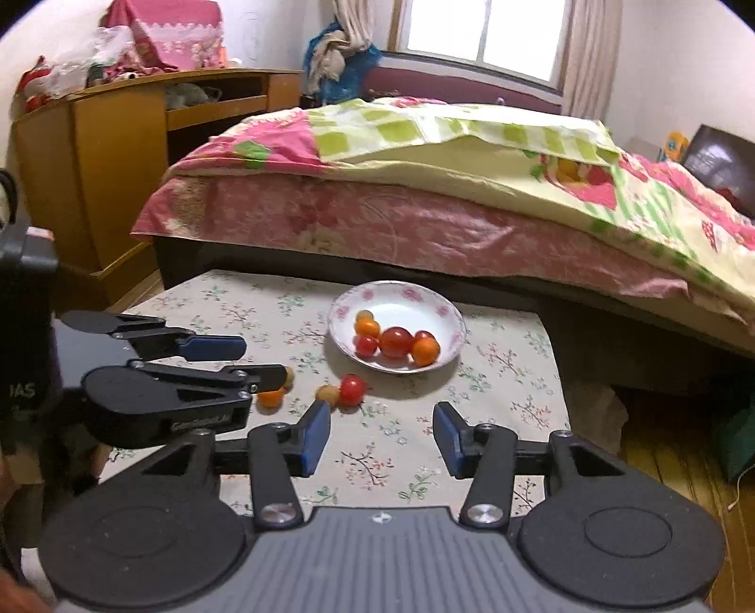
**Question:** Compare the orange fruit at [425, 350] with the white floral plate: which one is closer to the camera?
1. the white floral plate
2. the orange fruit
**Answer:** 2

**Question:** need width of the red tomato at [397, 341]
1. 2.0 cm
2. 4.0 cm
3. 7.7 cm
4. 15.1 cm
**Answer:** 2

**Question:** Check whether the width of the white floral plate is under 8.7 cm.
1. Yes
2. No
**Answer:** 2

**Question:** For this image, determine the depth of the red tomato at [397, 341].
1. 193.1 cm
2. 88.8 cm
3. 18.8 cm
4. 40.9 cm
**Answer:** 4

